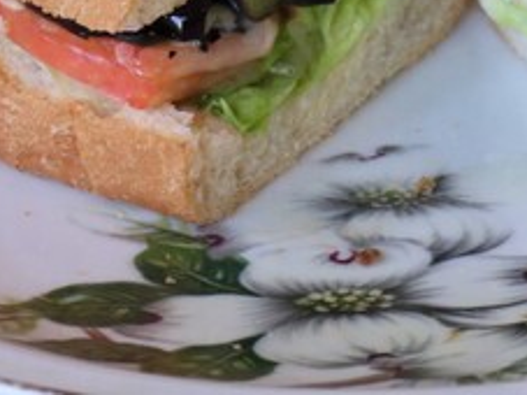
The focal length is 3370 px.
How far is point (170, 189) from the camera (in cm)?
58.6
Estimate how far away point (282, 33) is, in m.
0.61
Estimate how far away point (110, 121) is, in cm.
59.0
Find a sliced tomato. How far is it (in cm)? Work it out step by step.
Pixel: (133, 59)
Edge pixels: (8, 36), (265, 54)
Size in the image = √((265 − 8)² + (54 − 36)²) = 258 px
Physical size ≈ 4.5 cm
Depth = focal length × physical size / size in the image = 3370 × 4.5 / 258 = 58.8 cm
